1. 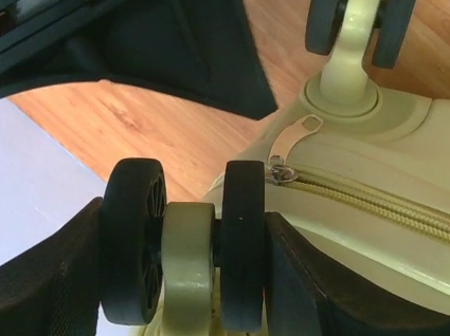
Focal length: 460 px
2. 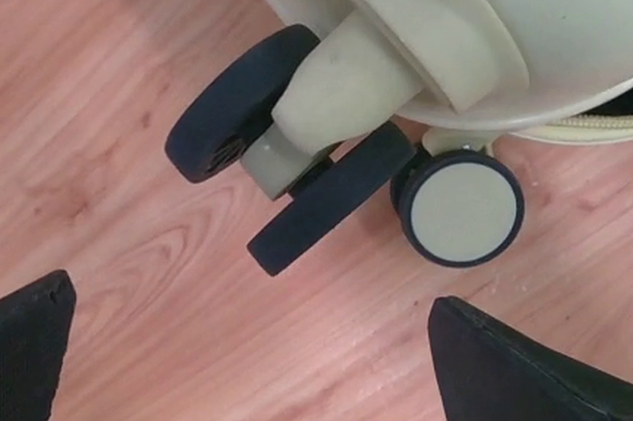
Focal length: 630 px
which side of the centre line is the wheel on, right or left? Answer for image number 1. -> Left.
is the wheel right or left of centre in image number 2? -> Left.
